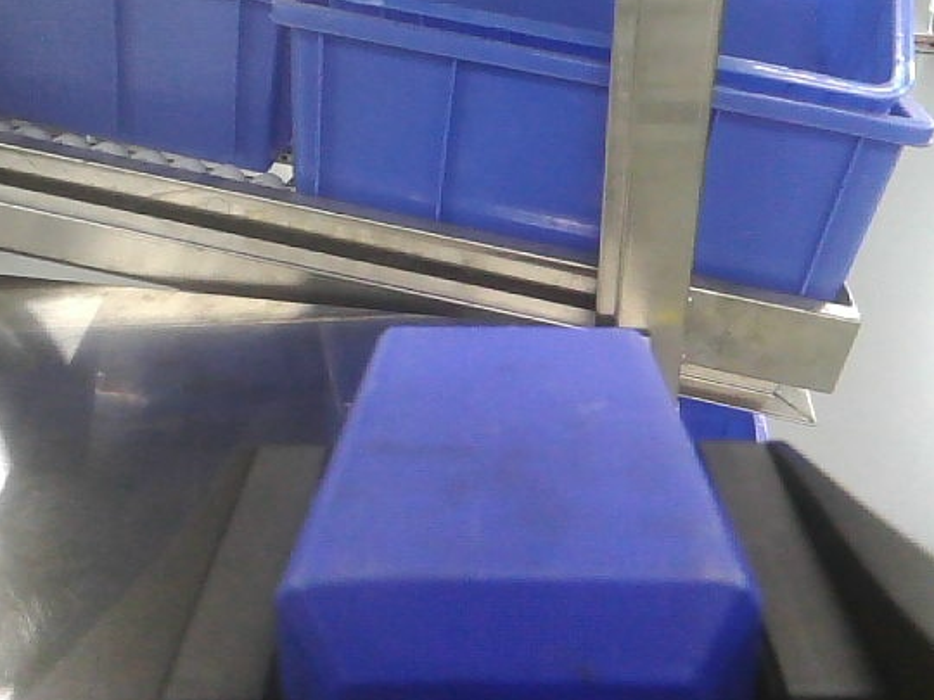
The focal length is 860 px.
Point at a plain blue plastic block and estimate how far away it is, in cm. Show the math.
Pixel: (518, 543)
Edge pixels: (308, 520), (723, 520)
Apparent size = 723 - 308 = 415 px
True size ≈ 3.9 cm
Depth = focal length · true size / apparent size = 860 · 3.9 / 415 = 8.1 cm
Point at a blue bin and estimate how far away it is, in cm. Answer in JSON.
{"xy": [115, 7], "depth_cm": 69.0}
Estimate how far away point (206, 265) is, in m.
0.661
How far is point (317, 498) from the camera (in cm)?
8.6
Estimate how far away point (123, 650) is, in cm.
7.6
